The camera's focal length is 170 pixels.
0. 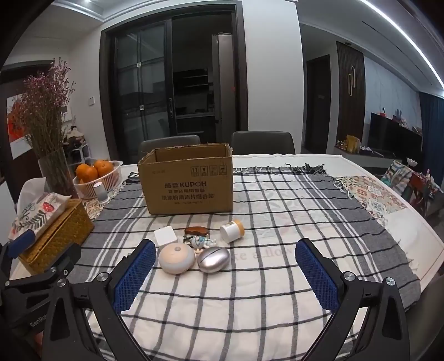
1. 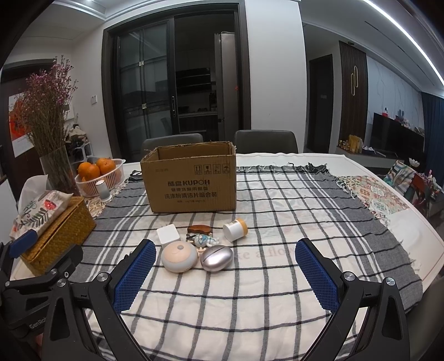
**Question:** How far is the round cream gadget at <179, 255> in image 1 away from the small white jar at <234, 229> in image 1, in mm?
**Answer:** Straight line: 120 millimeters.

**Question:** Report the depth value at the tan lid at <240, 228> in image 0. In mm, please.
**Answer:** Somewhere near 348 millimeters.

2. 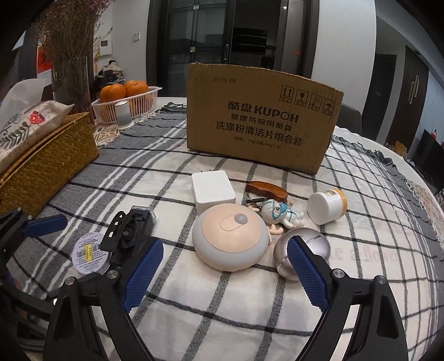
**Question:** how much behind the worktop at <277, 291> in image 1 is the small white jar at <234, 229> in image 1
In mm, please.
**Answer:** The small white jar at <234, 229> in image 1 is farther by 96 millimeters.

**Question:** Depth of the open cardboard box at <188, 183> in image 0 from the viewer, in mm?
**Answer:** Looks like 399 millimeters.

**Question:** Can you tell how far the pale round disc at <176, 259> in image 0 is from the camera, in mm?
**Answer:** Close to 284 millimeters.

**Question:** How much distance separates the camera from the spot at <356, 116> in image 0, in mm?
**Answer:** The spot at <356, 116> in image 0 sits about 2116 millimeters away.

